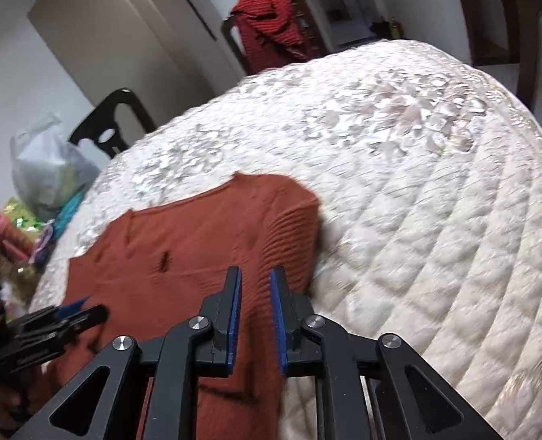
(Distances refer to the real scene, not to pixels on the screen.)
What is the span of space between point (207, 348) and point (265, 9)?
43.75 inches

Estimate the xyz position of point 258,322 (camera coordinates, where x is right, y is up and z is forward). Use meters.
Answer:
(-0.006, -0.057, 0.132)

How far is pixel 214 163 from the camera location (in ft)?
1.01

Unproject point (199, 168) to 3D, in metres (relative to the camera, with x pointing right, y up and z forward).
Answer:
(-0.096, 0.070, 0.322)

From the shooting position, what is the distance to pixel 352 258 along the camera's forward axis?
6.13 inches

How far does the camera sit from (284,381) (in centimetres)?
12.0

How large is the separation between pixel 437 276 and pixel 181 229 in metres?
0.23

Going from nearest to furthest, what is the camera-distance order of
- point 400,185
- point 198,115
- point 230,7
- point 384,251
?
point 384,251 < point 400,185 < point 198,115 < point 230,7

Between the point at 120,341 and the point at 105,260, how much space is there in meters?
0.27

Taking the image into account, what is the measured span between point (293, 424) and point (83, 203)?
27.21 inches

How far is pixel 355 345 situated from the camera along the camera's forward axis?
2.95 inches

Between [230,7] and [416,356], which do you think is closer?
[416,356]

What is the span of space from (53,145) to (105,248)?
0.67 m

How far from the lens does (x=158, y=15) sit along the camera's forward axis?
0.66 m

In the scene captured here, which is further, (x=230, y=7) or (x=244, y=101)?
(x=230, y=7)

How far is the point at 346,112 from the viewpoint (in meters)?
0.26

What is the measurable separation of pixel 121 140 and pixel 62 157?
0.759 ft

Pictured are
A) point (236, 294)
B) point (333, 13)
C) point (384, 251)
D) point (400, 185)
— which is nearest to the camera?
point (236, 294)

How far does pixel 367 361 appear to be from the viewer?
0.07 metres

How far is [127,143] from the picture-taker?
771mm

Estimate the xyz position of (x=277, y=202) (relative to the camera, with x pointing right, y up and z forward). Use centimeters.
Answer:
(0.5, 1.4, 19.7)

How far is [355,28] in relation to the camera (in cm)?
255.0

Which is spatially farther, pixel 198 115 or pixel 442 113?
pixel 198 115
